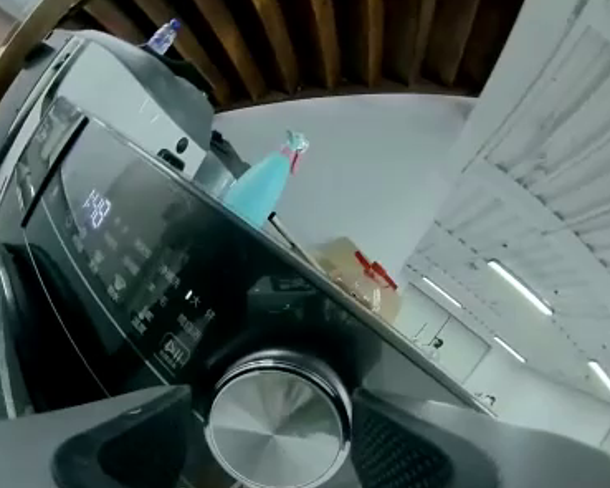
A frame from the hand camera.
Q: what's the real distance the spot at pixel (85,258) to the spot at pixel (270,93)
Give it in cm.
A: 206.3 cm
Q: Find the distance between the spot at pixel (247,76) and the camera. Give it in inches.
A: 61.9 in
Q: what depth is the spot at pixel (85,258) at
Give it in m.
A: 0.131 m
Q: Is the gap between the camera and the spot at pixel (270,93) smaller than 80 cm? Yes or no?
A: no
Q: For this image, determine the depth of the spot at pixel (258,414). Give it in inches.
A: 3.5 in
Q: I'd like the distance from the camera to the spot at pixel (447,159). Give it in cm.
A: 170.1 cm
